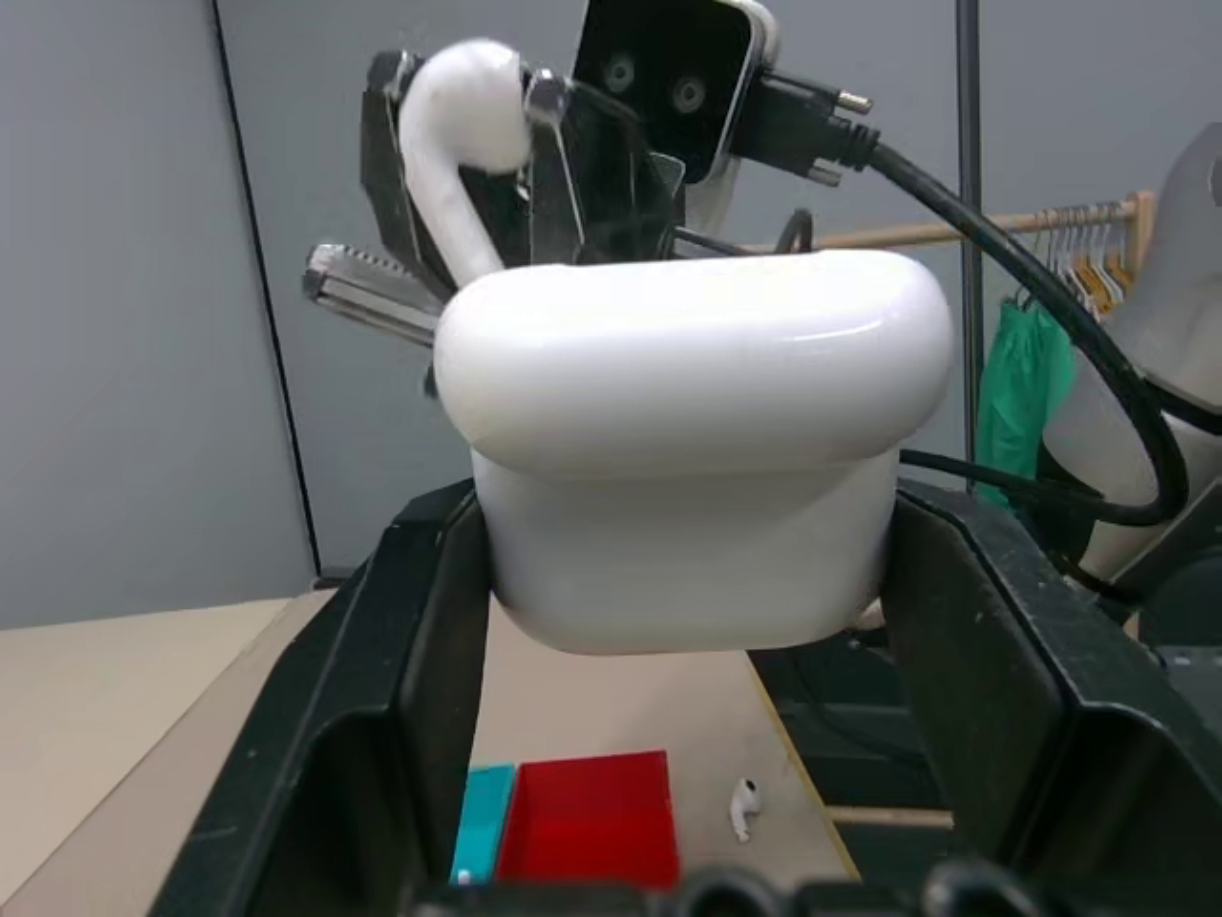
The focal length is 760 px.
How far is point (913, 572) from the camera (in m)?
0.09
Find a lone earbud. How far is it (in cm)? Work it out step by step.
Location: (743, 809)
Edge pixels: (745, 778), (745, 843)
Span in the image = 843 - 778 = 65 px
True span ≈ 2.8 cm
Distance = focal length × true span / span in the image = 760 × 2.8 / 65 = 32.7 cm
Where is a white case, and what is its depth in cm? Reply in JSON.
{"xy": [690, 449], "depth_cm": 7.2}
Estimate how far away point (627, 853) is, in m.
0.33
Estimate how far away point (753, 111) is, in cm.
18.0
